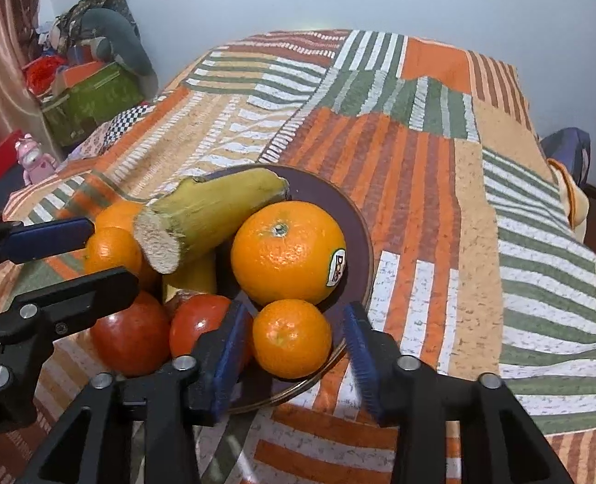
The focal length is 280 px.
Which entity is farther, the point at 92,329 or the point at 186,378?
the point at 92,329

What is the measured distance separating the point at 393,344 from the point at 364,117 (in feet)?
0.868

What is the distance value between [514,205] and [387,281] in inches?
6.40

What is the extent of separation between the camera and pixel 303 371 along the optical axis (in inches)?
4.67

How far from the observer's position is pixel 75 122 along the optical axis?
988mm

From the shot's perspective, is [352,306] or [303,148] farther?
[303,148]

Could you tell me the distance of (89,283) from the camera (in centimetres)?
8.1

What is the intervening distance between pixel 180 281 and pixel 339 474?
131 millimetres

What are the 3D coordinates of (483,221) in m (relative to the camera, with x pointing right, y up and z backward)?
(0.146, 0.016, -0.189)

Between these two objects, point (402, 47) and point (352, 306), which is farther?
point (402, 47)

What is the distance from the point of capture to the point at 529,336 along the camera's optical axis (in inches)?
5.08

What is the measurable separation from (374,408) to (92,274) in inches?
4.08

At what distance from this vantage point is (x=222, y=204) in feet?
0.495

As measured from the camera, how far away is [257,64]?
358 millimetres

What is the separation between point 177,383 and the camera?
0.220 ft

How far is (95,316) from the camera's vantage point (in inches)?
3.20

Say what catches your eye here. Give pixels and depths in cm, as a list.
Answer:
- striped bedspread (463, 194): 21.8 cm
- labelled orange (288, 252): 13.7 cm
- plate (359, 235): 17.4 cm

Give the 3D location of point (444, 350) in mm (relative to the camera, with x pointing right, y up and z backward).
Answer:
(81, -60, -134)
